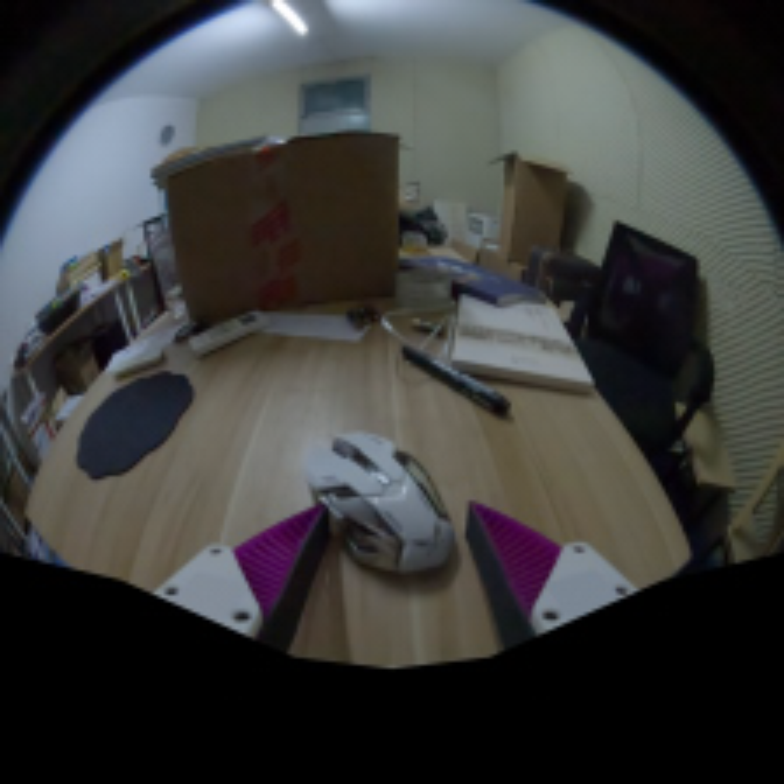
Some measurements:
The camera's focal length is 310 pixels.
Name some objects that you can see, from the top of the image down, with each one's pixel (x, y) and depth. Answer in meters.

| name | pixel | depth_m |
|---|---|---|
| cardboard box | [533, 190] | 1.521 |
| cardboard box | [306, 218] | 0.430 |
| cardboard box | [491, 257] | 2.140 |
| blue book | [467, 278] | 0.551 |
| white remote control | [246, 323] | 0.434 |
| white paper sheet | [288, 323] | 0.464 |
| white book | [526, 341] | 0.375 |
| black pen | [474, 390] | 0.299 |

